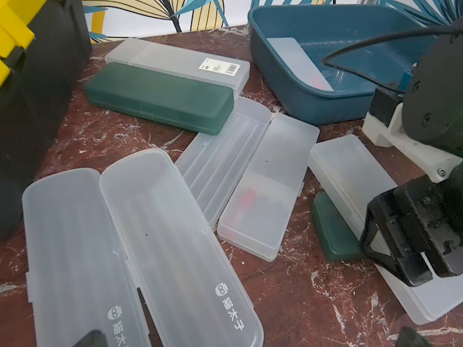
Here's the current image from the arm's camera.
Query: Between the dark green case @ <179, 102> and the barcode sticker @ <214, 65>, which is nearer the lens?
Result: I'd say the dark green case.
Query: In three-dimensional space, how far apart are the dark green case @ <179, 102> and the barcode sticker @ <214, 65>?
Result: ~9.8 centimetres
